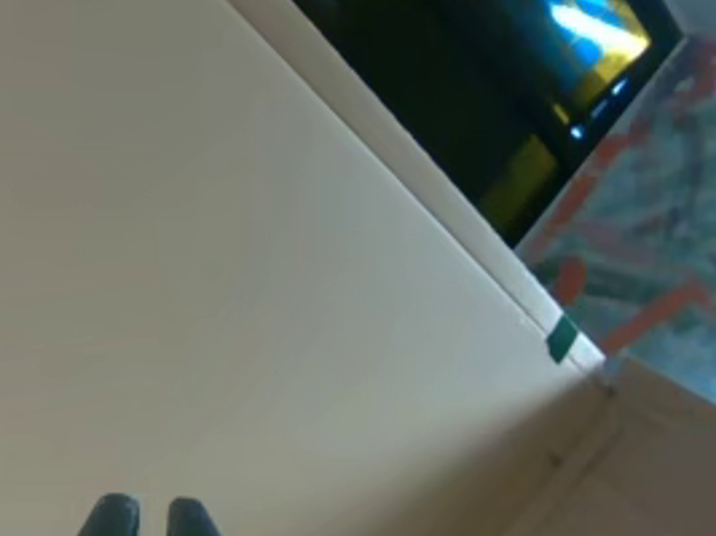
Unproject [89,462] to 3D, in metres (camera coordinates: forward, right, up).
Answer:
(0.684, -0.217, -0.159)

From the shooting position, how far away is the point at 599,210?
317.6 cm

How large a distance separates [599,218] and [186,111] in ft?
8.891

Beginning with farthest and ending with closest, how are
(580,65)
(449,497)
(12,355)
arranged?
(580,65)
(449,497)
(12,355)

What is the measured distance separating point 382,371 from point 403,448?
110 millimetres

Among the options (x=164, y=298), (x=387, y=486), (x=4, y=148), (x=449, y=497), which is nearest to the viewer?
(x=4, y=148)

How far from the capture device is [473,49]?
2773 mm

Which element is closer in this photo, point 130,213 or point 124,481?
point 130,213

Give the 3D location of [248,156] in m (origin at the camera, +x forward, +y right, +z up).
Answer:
(0.659, -0.085, 0.085)

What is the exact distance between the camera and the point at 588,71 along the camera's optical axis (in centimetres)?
310.9

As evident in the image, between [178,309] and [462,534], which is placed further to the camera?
[462,534]

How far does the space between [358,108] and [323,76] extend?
49 millimetres

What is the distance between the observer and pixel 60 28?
0.525 metres

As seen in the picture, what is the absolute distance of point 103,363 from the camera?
0.653 meters

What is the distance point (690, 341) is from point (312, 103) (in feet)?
7.740

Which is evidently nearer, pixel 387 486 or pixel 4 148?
pixel 4 148

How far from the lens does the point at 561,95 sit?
3.082 metres

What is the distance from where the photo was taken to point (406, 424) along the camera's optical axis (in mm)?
909

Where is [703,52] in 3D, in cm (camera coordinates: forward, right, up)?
(322.3, 113.3, 73.4)

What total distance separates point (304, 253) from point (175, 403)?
0.540 feet

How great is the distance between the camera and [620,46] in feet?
10.323

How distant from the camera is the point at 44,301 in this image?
0.598m

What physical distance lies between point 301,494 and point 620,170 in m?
2.591
